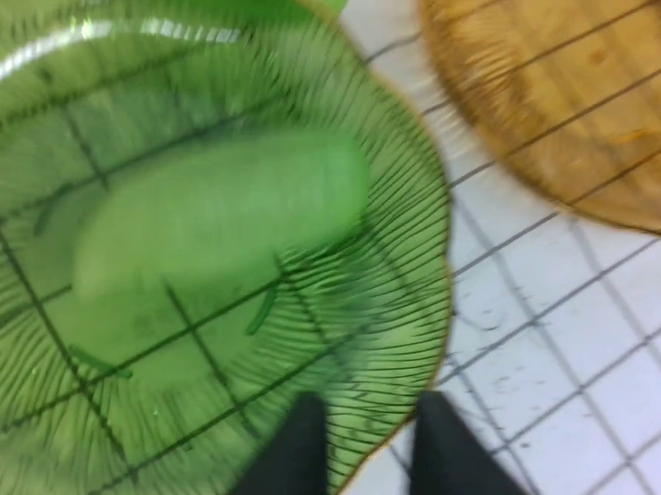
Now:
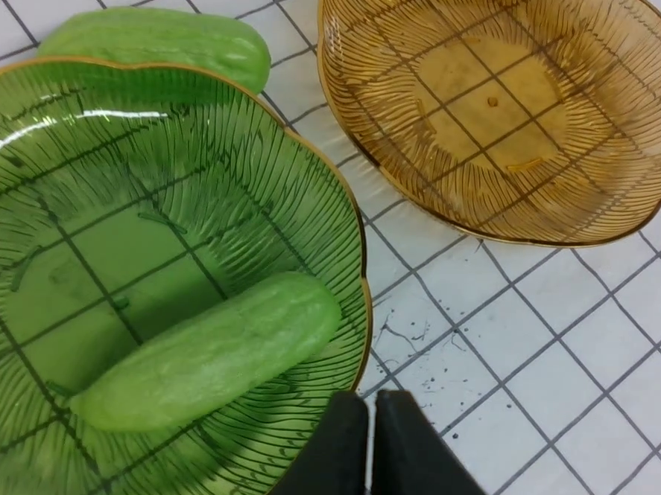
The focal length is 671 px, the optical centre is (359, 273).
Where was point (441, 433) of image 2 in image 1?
[510, 440]
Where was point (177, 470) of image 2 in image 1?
[214, 461]
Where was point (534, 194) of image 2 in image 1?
[635, 172]
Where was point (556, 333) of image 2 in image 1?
[644, 336]
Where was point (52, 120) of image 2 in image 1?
[92, 26]
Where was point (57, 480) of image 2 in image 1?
[77, 464]
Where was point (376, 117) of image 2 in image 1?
[465, 62]
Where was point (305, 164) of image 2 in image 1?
[384, 111]
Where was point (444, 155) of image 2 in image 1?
[538, 116]
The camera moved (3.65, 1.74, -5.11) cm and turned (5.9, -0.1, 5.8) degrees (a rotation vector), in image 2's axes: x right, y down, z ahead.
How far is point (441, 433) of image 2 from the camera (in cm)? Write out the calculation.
In image 1: (510, 440)
Lens distortion: small
Without the rotation = (510, 440) rotated by (-5.9, 0.1, -5.8) degrees = (536, 499)
Parallax in x = 536 - 441 = 95 px
Pixels from centre = 536 - 359 = 177 px
Depth = (focal length * move right - pixels from centre * move ahead) / parallax = (671 * 3.65 - 177 * (-5.11)) / 95 = (2449.15 - (-904.47)) / 95 = 3353.62 / 95 = 35.3 cm
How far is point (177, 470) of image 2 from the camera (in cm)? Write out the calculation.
In image 1: (214, 461)
Lens distortion: small
Without the rotation = (214, 461) rotated by (-5.9, 0.1, -5.8) degrees = (234, 552)
Parallax in y = 552 - 470 = 82 px
Pixels from centre = 552 - 273 = 279 px
Depth = (focal length * move down - pixels from centre * move ahead) / parallax = (671 * 1.74 - 279 * (-5.11)) / 82 = (1167.54 - (-1425.69)) / 82 = 2593.23 / 82 = 31.6 cm
